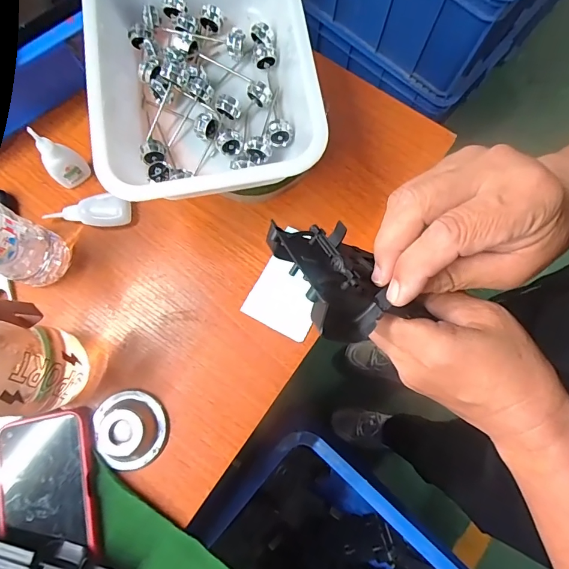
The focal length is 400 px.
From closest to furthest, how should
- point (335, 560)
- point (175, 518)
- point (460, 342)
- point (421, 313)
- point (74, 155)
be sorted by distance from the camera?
point (460, 342), point (421, 313), point (175, 518), point (74, 155), point (335, 560)

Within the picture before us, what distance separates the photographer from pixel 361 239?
42.0 centimetres

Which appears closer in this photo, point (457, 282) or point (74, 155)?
point (457, 282)

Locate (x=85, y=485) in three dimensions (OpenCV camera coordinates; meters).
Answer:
(-0.179, 0.181, 0.357)

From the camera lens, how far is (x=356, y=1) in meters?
0.922

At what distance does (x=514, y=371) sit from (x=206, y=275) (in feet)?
0.969

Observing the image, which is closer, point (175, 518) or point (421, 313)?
point (421, 313)

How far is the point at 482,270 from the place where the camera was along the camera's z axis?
0.200 metres

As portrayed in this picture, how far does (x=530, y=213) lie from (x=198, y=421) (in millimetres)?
327

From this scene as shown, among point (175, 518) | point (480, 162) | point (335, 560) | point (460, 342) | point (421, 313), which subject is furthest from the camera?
point (335, 560)

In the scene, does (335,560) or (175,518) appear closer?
(175,518)

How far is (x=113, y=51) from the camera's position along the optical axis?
371mm

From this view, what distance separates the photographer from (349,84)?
459 millimetres

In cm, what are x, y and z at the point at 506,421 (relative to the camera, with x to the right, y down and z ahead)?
(11.7, 7.2, 21.0)

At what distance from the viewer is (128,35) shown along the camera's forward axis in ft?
1.275

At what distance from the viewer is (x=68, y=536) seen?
34.9 centimetres

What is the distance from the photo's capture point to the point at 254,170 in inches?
12.07

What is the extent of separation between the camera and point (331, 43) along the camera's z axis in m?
1.062

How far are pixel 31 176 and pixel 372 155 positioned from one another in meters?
0.377

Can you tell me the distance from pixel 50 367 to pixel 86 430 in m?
0.087

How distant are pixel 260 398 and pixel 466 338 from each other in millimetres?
229

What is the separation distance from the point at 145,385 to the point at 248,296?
13.3cm

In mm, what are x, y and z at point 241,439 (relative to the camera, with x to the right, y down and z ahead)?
(-41, 148, 380)
